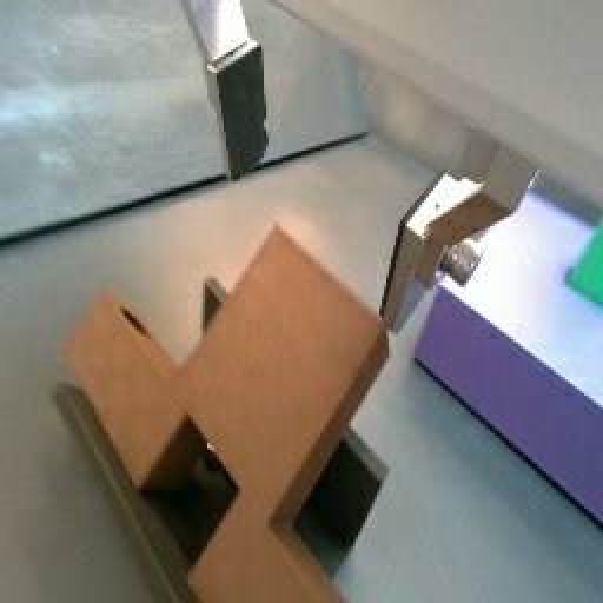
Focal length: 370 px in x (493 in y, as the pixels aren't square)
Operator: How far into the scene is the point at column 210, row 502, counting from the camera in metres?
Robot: roughly 0.173 metres
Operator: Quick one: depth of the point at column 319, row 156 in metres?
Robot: roughly 0.478 metres
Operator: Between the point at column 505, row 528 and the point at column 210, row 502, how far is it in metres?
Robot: roughly 0.162 metres
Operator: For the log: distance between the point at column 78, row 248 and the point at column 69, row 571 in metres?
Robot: roughly 0.181 metres
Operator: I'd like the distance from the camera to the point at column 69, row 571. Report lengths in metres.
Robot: roughly 0.151 metres
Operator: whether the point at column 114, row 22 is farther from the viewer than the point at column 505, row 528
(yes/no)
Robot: yes
